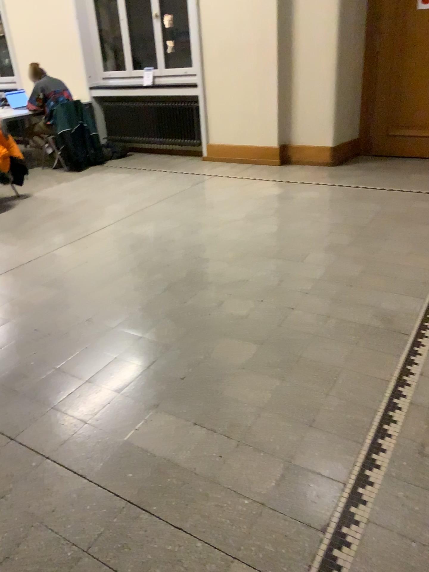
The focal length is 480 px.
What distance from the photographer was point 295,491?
1565mm

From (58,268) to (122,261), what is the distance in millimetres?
460

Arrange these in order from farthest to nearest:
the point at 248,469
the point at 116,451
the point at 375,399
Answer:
the point at 375,399 > the point at 116,451 > the point at 248,469

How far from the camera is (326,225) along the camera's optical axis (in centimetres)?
377

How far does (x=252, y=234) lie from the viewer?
3705 mm

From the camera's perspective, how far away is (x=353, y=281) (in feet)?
9.45

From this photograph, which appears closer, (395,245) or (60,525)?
(60,525)

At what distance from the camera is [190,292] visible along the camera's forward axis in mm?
2895

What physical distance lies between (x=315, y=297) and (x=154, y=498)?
1.53 meters

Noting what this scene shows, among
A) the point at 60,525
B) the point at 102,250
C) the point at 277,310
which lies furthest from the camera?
the point at 102,250

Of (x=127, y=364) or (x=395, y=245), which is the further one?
(x=395, y=245)

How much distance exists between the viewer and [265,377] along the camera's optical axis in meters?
2.11

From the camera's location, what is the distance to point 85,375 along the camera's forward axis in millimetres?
2211

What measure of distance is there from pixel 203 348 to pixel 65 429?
29.4 inches

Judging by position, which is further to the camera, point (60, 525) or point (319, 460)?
point (319, 460)

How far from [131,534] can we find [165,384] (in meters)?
0.72

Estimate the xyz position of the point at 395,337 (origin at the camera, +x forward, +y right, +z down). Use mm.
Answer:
(2312, 884, 280)

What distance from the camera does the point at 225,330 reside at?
2.48 m

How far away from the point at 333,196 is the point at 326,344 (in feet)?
8.05

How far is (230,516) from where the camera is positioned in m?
1.50

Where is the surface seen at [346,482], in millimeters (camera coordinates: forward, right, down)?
(1580, 441, 674)

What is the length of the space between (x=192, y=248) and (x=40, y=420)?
1.86 metres

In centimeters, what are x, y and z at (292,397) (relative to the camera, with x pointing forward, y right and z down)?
(198, 33, 49)
